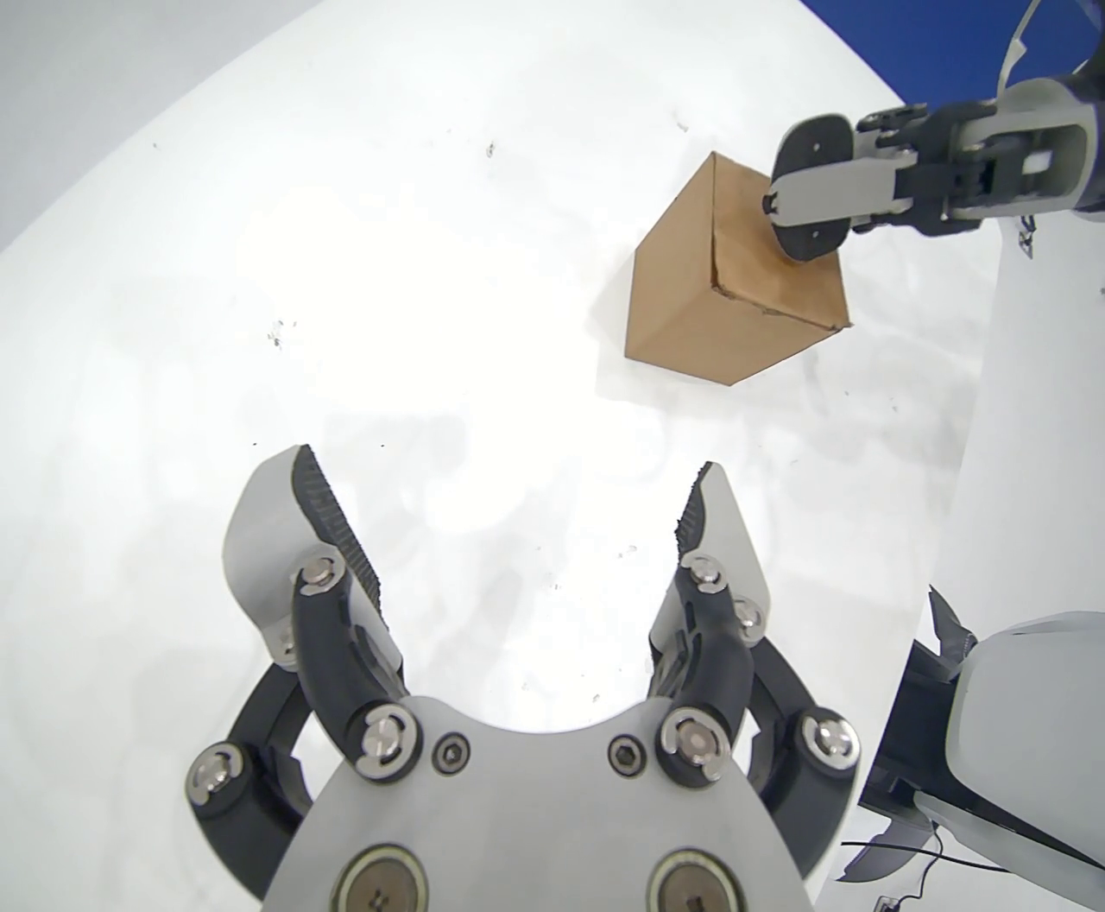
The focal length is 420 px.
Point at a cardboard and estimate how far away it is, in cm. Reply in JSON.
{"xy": [719, 305], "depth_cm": 19.6}
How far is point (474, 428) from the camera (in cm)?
22.5
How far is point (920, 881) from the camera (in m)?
0.937
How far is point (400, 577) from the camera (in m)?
0.203
